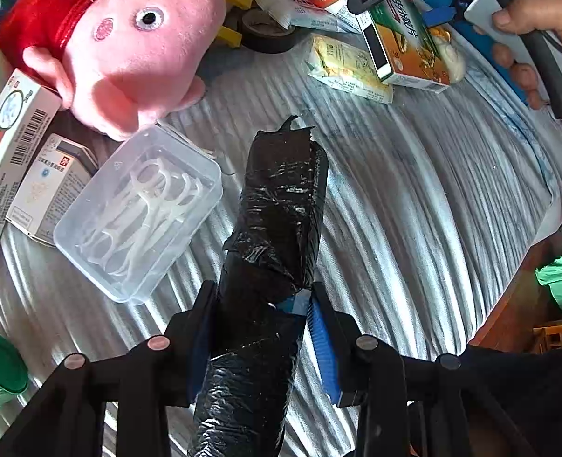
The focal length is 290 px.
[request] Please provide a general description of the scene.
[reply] A black gripper is positioned around a long object wrapped in shiny black material, above a wrinkled silvery-grey surface. A pink plush toy, a translucent container of white pieces, small boxes and a printed packet lie around it. Part of a person's hand is visible at the upper right.
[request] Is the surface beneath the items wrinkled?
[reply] Yes, it is wrinkled.
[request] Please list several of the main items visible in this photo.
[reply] Pink plush toy, plastic container, small boxes, black-wrapped object, printed packet
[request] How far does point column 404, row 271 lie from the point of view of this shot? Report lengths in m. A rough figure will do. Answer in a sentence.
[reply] Point column 404, row 271 has a depth from the camera of 0.18 metres.
